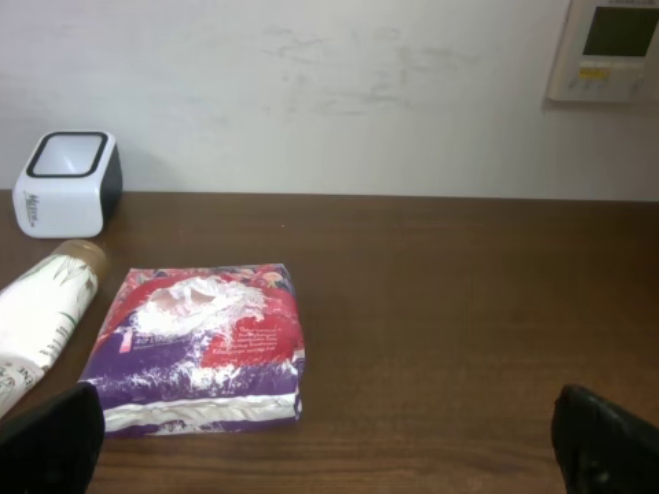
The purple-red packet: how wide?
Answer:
About 13.0cm
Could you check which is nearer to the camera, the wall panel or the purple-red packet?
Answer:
The purple-red packet
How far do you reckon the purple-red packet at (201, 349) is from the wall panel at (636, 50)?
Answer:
About 62.5cm
